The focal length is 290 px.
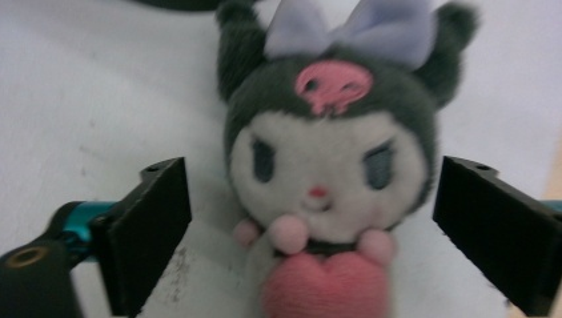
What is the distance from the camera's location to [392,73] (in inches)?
3.00

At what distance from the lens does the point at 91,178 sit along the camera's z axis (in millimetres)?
121

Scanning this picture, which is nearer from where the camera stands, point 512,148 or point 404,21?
point 404,21

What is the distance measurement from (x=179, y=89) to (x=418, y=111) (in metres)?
0.098

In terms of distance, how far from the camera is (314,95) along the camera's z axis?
7.5cm

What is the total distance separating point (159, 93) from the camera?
0.127 meters

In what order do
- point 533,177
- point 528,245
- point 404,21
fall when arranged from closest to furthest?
point 528,245 < point 404,21 < point 533,177

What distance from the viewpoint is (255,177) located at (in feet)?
0.253

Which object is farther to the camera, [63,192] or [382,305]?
[63,192]

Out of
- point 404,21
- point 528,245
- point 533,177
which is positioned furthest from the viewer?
point 533,177

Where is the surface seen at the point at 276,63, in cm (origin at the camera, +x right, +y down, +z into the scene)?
(-0.1, -2.7, 8.2)

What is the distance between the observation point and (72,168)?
0.122 m

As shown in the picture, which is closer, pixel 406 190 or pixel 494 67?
pixel 406 190

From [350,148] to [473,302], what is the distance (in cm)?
9.4

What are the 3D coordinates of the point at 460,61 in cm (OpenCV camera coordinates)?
(5.8, -3.2, 9.3)

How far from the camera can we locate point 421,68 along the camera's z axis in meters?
0.090

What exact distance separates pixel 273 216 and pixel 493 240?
5.2cm

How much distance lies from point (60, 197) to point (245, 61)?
0.097 metres

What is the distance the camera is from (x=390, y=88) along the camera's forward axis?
73 millimetres

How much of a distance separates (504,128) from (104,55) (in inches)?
7.04

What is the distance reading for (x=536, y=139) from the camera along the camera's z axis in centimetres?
12.2

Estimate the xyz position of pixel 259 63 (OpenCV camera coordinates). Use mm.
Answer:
(-7, -31, 95)

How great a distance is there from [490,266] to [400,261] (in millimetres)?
51
